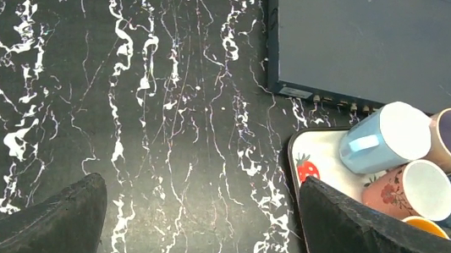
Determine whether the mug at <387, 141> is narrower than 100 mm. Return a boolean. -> true
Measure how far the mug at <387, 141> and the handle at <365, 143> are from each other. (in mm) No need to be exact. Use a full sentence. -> The segment joining the mug at <387, 141> and the handle at <365, 143> has a length of 33 mm.
